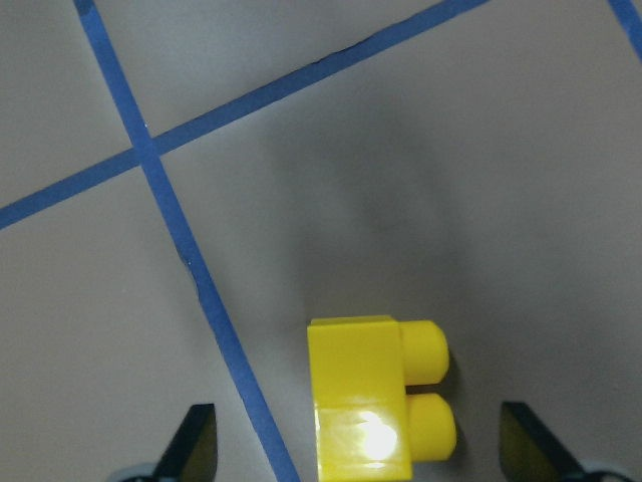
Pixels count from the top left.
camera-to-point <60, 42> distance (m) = 0.224
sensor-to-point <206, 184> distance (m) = 0.213
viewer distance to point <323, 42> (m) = 0.214
